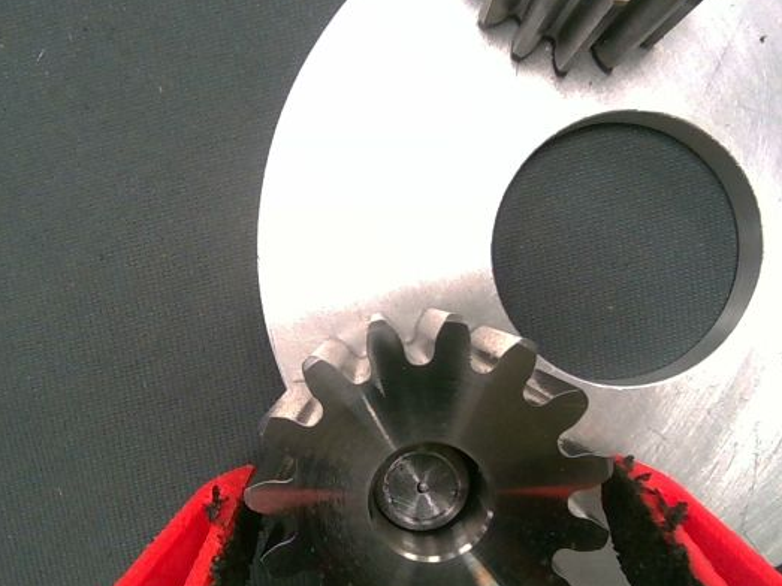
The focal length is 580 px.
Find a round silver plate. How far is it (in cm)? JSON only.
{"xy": [411, 121], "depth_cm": 10.1}
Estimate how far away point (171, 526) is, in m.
0.079
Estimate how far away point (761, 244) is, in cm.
10.6
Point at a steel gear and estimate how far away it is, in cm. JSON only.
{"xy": [417, 480], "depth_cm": 8.1}
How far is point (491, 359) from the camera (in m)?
0.077
